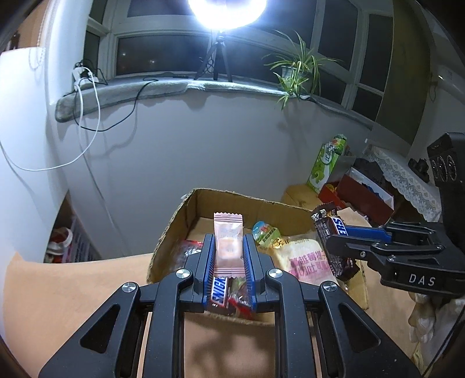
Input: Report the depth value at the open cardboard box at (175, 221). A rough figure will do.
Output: It's about 21 centimeters away.
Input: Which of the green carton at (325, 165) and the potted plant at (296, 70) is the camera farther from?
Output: The green carton is further away.
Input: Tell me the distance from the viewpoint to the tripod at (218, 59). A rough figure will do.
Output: 47 centimeters.
